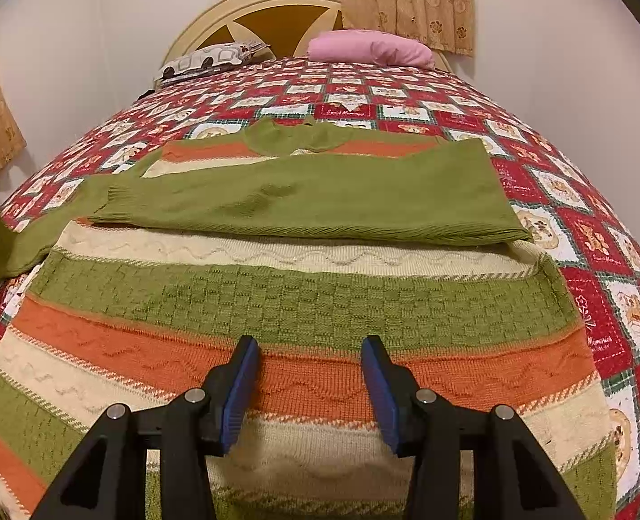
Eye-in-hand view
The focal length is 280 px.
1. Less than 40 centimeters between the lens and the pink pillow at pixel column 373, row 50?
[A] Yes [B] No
[B]
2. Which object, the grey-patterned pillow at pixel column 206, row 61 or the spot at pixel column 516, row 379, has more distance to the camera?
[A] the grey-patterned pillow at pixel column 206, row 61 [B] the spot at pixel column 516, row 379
[A]
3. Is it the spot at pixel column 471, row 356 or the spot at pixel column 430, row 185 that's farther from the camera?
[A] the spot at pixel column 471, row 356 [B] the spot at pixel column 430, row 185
[B]
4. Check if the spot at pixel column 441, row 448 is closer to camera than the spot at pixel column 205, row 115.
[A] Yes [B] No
[A]
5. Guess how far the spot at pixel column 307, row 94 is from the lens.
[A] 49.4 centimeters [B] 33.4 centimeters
[A]
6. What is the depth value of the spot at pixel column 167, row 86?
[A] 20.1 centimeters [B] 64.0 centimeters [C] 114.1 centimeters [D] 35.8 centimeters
[C]
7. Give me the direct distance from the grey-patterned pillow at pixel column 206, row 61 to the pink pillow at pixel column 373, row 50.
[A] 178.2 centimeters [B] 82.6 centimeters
[B]
